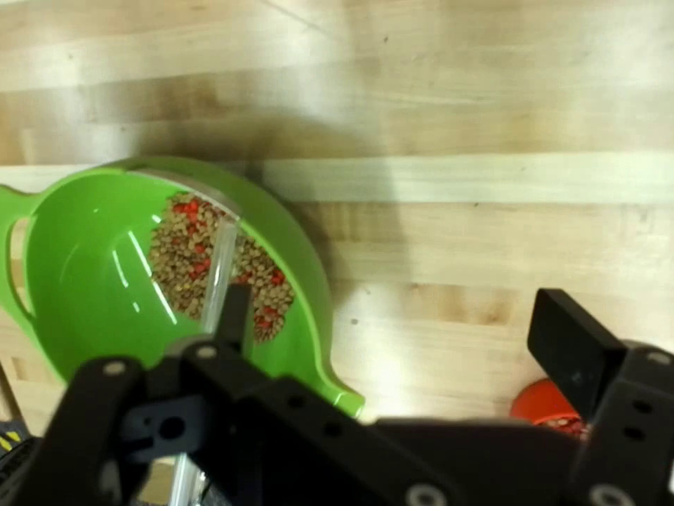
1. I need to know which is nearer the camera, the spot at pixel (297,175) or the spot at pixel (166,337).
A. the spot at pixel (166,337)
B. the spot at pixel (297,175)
B.
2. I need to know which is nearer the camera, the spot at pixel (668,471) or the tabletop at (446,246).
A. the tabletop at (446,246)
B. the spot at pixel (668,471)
B.
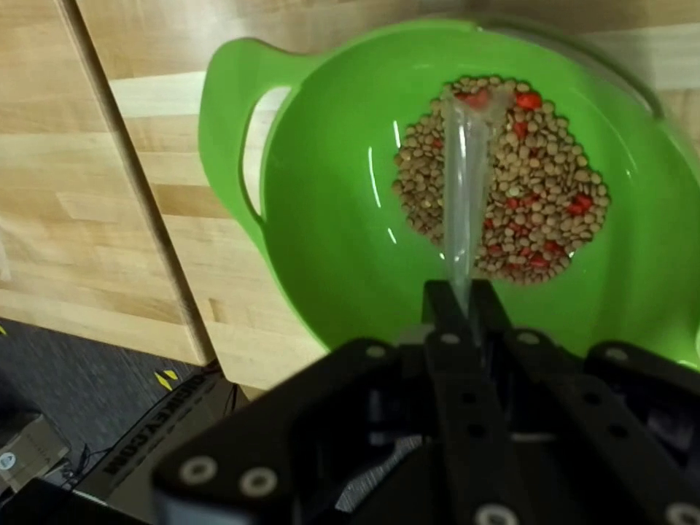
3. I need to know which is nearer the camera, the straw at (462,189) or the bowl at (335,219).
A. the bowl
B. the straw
B.
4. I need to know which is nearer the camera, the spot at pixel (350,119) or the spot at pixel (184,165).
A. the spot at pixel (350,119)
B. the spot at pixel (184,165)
A.
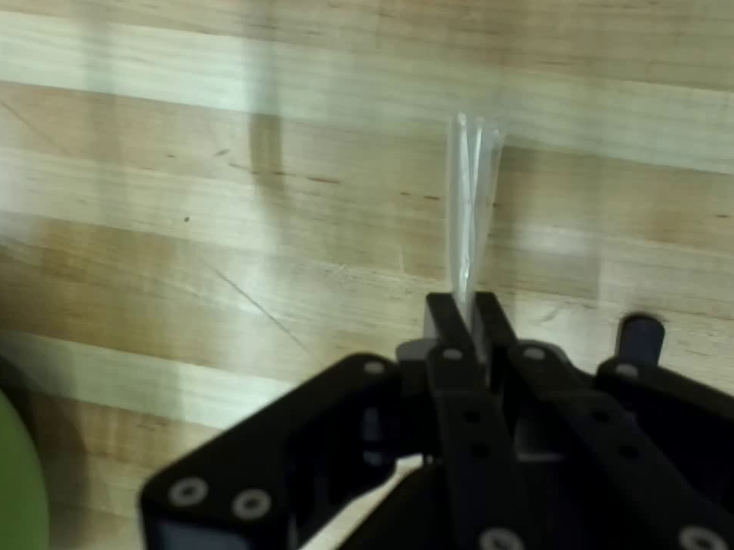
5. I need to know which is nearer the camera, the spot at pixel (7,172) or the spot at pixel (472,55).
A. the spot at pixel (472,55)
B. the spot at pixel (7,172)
A.
